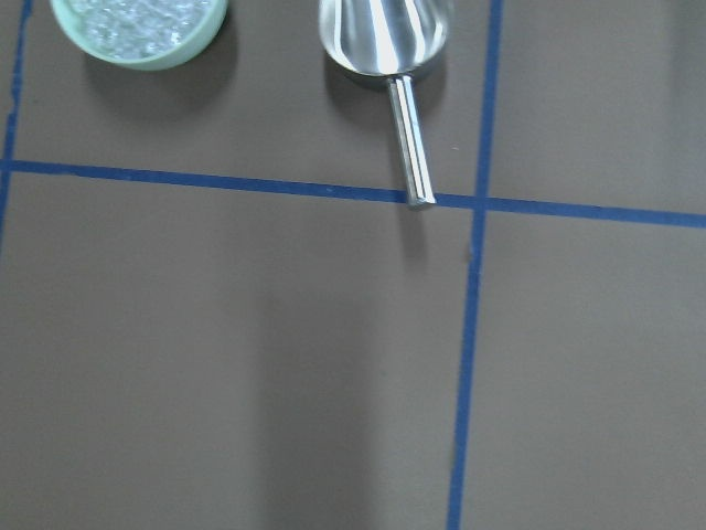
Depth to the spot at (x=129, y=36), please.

I'd say 393 mm.

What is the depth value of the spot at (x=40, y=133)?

The depth is 436 mm.

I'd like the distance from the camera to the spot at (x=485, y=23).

Maybe 399 mm.

